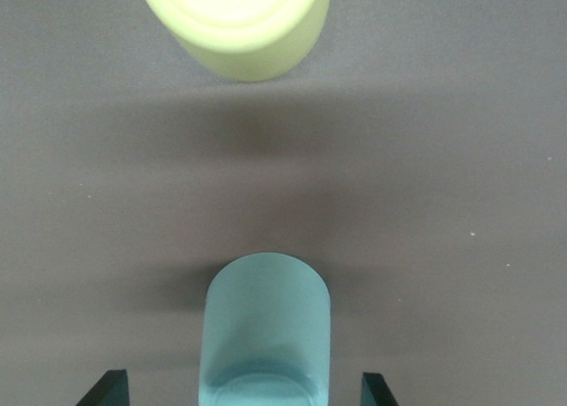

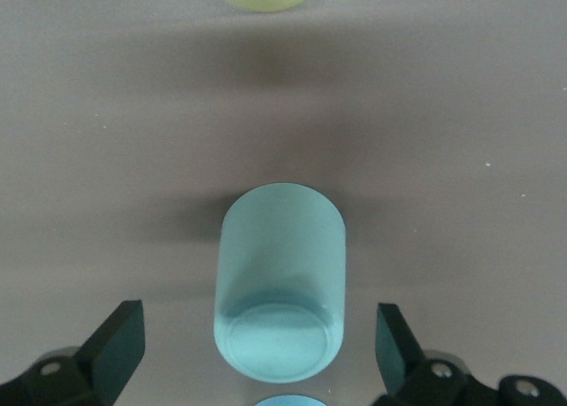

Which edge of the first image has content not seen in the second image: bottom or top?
top
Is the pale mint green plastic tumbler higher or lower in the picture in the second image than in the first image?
higher
